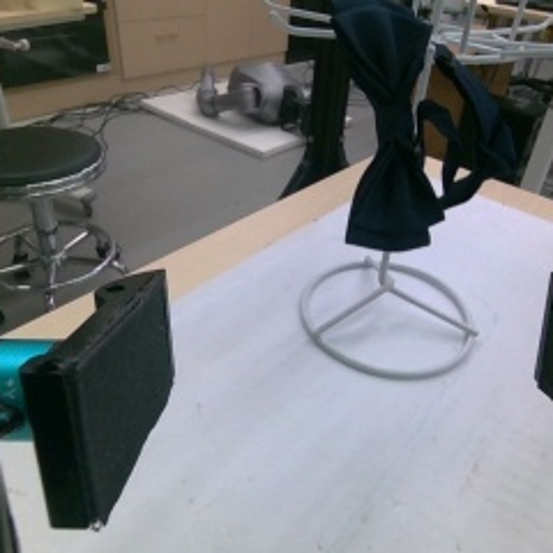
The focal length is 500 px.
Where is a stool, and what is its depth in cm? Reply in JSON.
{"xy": [31, 164], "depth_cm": 103.3}
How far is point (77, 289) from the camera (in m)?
1.331
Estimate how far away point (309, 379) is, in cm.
33.4
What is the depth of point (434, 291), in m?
0.427
